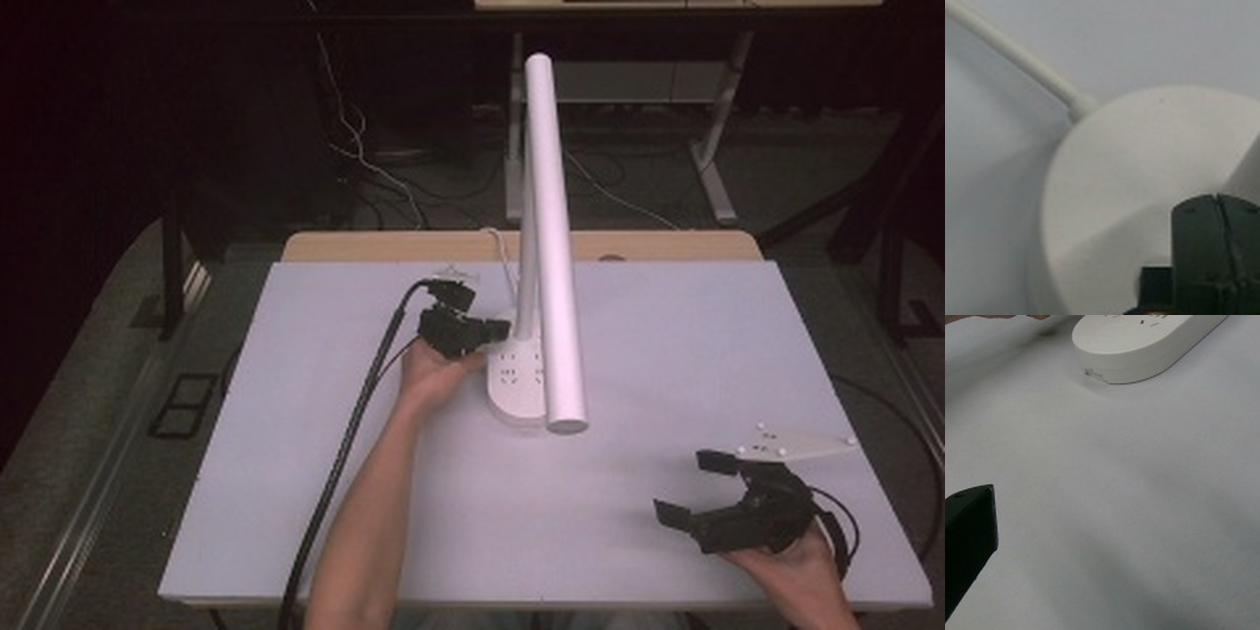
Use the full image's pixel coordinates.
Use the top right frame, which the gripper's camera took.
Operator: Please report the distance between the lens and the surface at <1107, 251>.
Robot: 4.5 in.
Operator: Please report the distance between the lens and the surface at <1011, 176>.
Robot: 6.2 in.
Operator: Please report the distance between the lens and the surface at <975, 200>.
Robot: 5.9 in.
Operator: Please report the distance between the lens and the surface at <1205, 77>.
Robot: 8.2 in.
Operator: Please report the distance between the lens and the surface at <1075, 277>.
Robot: 4.3 in.
